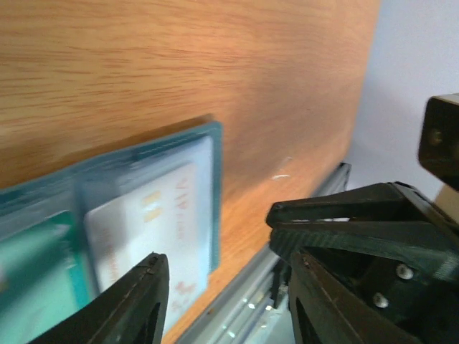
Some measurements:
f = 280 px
Operator: If a caption for this image read 'the thin credit card at pixel (152, 218) is on the right, the teal card at pixel (44, 287) is on the left', would the caption contain an error?
Robot: No
Operator: If the gripper ignored the item closer to the image's bottom edge, which of the thin credit card at pixel (152, 218) or the teal card at pixel (44, 287) would it pick?
Robot: The thin credit card
Operator: If the teal card at pixel (44, 287) were knocked straight sideways toward the farther of the photo's left and right edges, which edge would it head for, right or left?
Robot: Right
